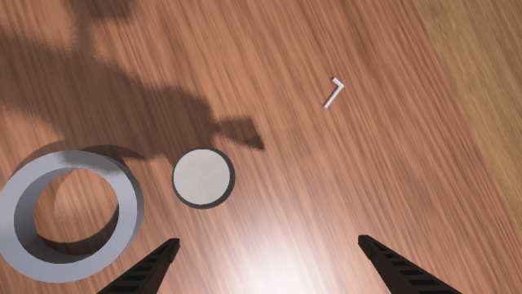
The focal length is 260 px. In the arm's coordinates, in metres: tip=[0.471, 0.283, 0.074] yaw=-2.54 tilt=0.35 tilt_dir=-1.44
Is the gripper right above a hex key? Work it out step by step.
Hex key: at (334, 93)
Spot straight below the gripper: (244, 215)
Offset right in the picture ~ 0.100 m
Offset up in the picture ~ 0.129 m
Picture right, in the arm's axes = (cos(yaw), sin(yaw)) = (cos(-2.54), sin(-2.54)) = (-0.824, -0.566)
Picture up, in the arm's axes = (-sin(yaw), cos(yaw)) = (0.566, -0.824)
Move = offset right * picture right + offset up * picture up = 0.100 * (-0.824, -0.566) + 0.129 * (0.566, -0.824) = (-0.009, -0.163) m
New position = tip + move = (0.471, 0.283) + (-0.009, -0.163) = (0.462, 0.120) m
Distance to move = sqrt((-0.009)**2 + (-0.163)**2) = 0.163 m
Lined up (within 0.02 m)? 0.163 >= 0.02, so no
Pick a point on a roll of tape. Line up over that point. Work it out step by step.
Roll of tape: at (24, 233)
Spot straight below the gripper: (244, 215)
Offset right in the picture ~ -0.181 m
Offset up in the picture ~ -0.006 m
Picture right, in the arm's axes = (cos(yaw), sin(yaw)) = (cos(-2.54), sin(-2.54)) = (-0.824, -0.566)
Picture up, in the arm's axes = (-sin(yaw), cos(yaw)) = (0.566, -0.824)
Move = offset right * picture right + offset up * picture up = -0.181 * (-0.824, -0.566) + (-0.006) * (0.566, -0.824) = (0.146, 0.107) m
New position = tip + move = (0.471, 0.283) + (0.146, 0.107) = (0.617, 0.390) m
Distance to move = sqrt(0.146**2 + 0.107**2) = 0.181 m
Lined up already (within 0.02 m)? 0.181 >= 0.02, so no
